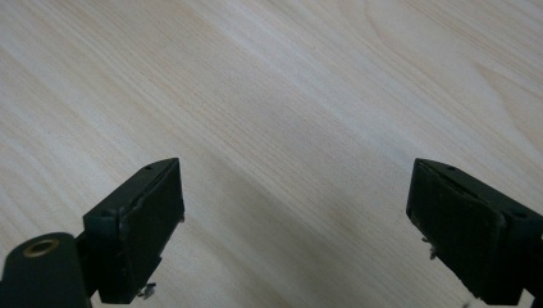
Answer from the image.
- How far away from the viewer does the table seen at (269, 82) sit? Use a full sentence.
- The distance from the camera to the table seen at (269, 82) is 5.6 inches.
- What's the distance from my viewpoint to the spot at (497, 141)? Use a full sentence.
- The spot at (497, 141) has a depth from the camera of 5.3 inches.
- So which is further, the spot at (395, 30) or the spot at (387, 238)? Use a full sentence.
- In this photo, of the spot at (395, 30) and the spot at (387, 238), the more distant one is the spot at (395, 30).
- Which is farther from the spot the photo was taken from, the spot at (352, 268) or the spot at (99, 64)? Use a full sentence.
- In this photo, of the spot at (352, 268) and the spot at (99, 64), the more distant one is the spot at (99, 64).
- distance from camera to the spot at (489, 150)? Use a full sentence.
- Along the camera's viewing axis, the spot at (489, 150) is 5.3 inches out.
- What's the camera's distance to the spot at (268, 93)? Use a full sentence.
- The distance between the lens and the spot at (268, 93) is 5.5 inches.
